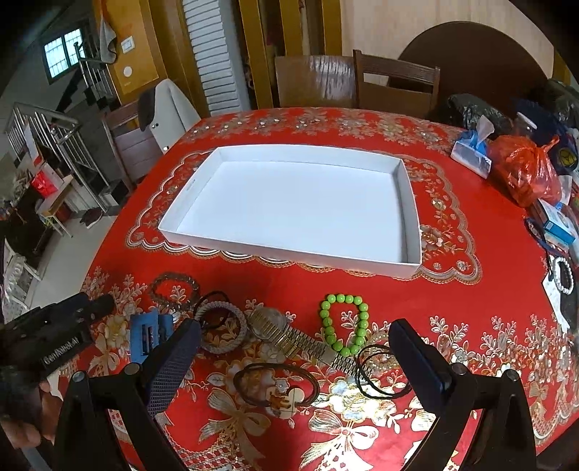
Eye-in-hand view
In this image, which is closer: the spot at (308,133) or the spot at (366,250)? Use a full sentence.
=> Of the spot at (308,133) and the spot at (366,250), the lower depth value goes to the spot at (366,250).
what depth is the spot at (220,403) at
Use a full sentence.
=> Seen from the camera, the spot at (220,403) lies at a depth of 17.8 cm.
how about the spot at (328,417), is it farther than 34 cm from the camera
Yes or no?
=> no
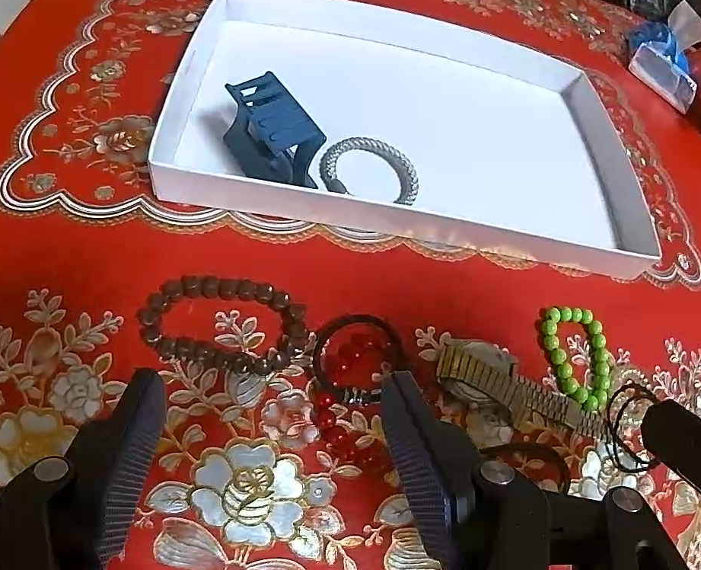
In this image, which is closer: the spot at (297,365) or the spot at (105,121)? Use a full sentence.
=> Of the spot at (297,365) and the spot at (105,121), the lower depth value goes to the spot at (297,365).
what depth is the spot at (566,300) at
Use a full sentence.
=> Seen from the camera, the spot at (566,300) lies at a depth of 28.0 cm.
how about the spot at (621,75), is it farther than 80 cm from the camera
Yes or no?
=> no
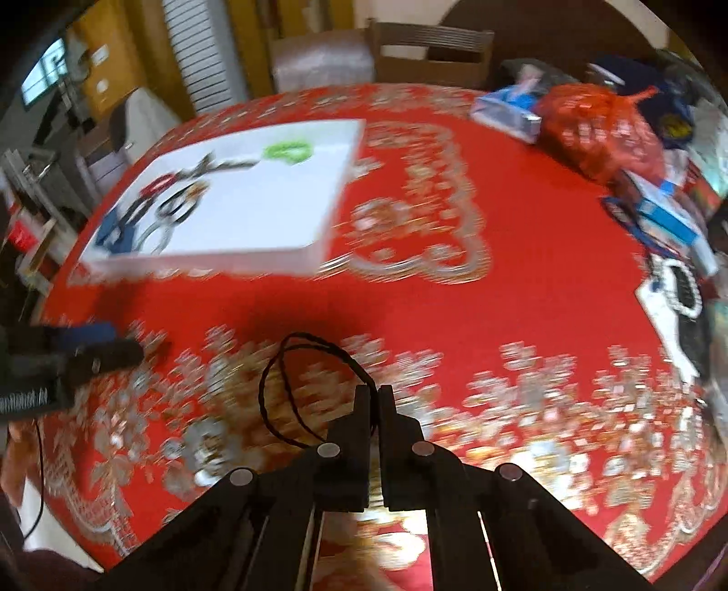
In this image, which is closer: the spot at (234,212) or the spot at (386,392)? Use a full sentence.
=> Of the spot at (234,212) and the spot at (386,392), the lower depth value goes to the spot at (386,392).
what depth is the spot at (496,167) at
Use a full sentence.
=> Seen from the camera, the spot at (496,167) lies at a depth of 26.2 cm.
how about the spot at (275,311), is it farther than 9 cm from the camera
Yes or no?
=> yes
